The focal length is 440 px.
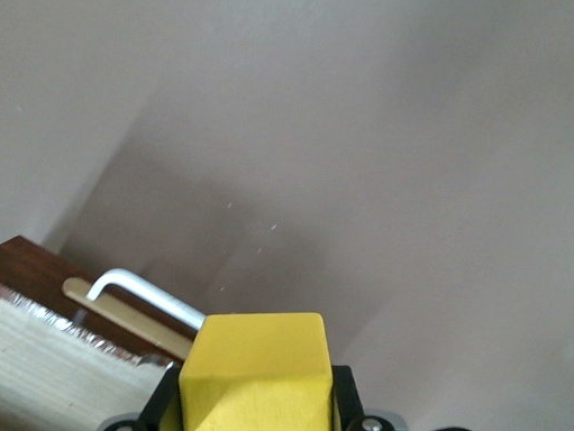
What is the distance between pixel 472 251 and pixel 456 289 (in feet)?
0.163

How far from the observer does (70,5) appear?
0.424 metres

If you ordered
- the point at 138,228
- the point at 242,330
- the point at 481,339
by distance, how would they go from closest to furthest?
the point at 242,330 < the point at 138,228 < the point at 481,339

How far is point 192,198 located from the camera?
0.480 meters

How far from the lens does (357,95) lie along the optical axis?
46.0 centimetres

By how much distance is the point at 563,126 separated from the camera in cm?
47.8

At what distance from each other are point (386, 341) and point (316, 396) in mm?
438

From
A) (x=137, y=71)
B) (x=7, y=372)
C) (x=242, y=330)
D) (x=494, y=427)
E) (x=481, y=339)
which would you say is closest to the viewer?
(x=242, y=330)

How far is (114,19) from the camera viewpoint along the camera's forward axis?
16.90 inches

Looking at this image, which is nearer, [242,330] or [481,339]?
[242,330]

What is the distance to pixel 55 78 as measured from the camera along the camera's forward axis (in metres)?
0.441

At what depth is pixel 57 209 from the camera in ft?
1.561

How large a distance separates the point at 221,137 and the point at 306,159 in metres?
0.093

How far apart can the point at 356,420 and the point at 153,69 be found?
0.415 meters

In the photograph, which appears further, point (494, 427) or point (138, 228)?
point (494, 427)

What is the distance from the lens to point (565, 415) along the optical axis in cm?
58.9

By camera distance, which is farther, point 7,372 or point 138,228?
point 138,228

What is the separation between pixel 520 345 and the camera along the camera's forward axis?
0.553 meters

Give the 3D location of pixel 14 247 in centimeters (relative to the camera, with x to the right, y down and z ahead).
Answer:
(-22.2, 2.6, 35.0)

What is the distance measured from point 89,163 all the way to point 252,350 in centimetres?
38.8

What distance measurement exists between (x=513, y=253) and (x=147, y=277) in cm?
43.5

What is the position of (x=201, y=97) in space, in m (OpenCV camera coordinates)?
(-0.088, -0.122, 0.453)

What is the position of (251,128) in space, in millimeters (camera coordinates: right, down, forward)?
(-38, -92, 463)
